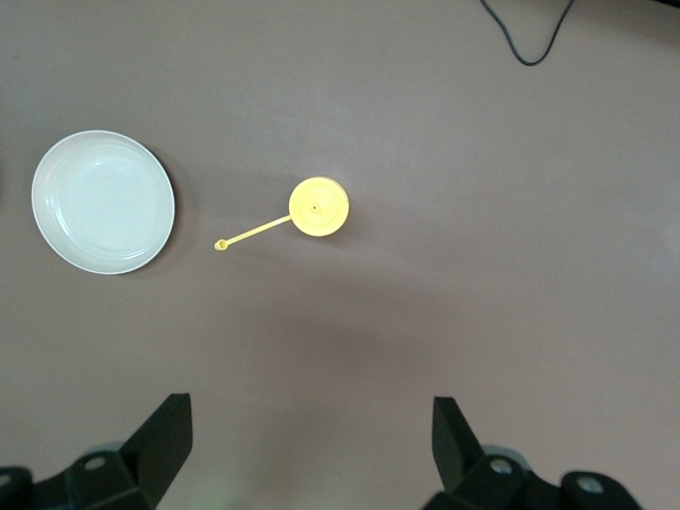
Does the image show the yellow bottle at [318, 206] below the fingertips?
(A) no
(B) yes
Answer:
(A)
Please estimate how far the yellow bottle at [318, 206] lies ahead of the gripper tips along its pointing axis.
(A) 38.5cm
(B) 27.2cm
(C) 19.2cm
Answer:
(B)
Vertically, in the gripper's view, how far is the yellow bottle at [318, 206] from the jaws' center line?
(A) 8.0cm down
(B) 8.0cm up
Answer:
(B)
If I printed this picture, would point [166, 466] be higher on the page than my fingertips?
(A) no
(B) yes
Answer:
(A)
